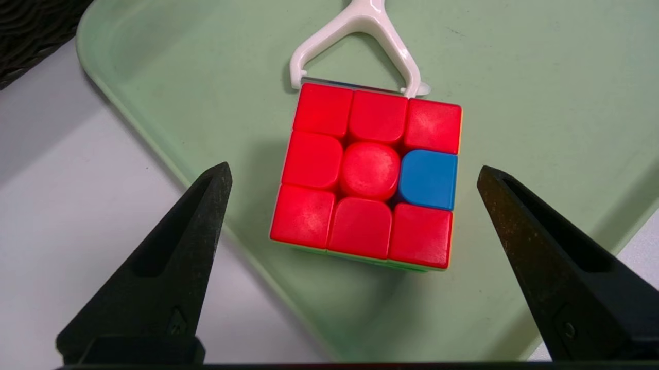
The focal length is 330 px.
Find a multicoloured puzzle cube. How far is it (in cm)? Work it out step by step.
Pixel: (367, 177)
Opposite edges: (284, 163), (454, 190)
Apparent size = √((454 - 284)² + (190 - 163)²) = 172 px
Actual size ≈ 5.4 cm
Distance = focal length × actual size / apparent size = 330 × 5.4 / 172 = 10.4 cm
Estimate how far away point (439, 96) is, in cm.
17.2
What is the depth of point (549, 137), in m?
0.165
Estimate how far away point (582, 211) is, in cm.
15.6
